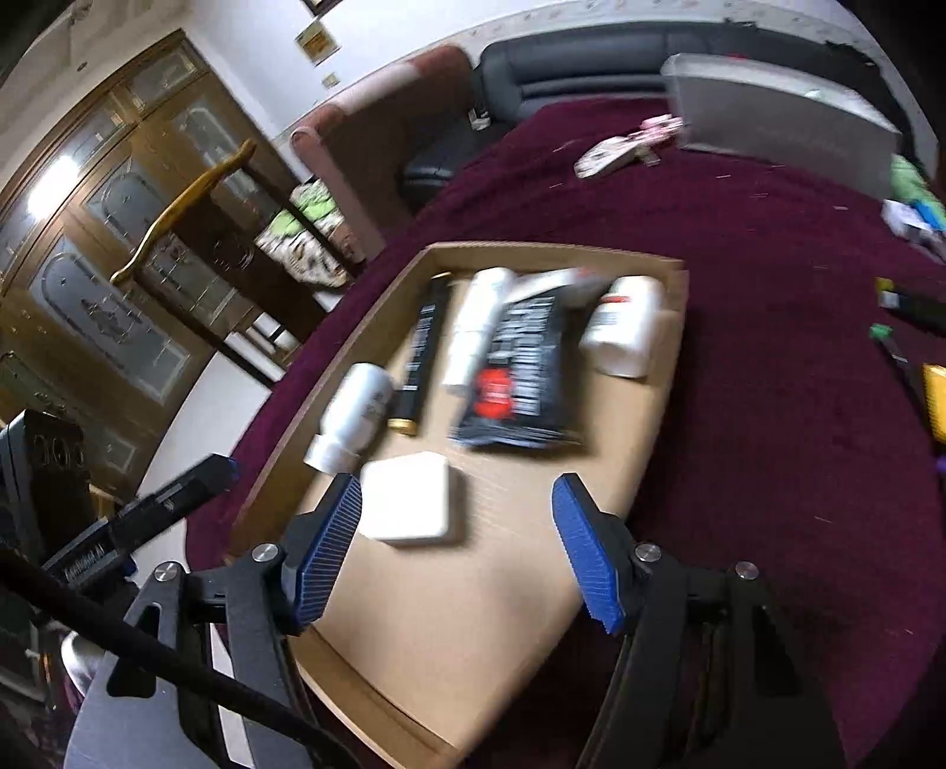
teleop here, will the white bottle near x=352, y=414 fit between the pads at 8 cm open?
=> Yes
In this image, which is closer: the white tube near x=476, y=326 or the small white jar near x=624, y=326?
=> The small white jar is nearer.
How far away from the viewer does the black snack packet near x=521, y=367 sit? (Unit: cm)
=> That's 18.1 cm.
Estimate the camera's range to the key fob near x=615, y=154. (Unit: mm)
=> Its depth is about 295 mm.
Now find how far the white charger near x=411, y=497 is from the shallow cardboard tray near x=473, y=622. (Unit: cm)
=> They're about 7.2 cm apart.
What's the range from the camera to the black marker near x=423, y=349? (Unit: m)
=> Estimated at 0.251 m.
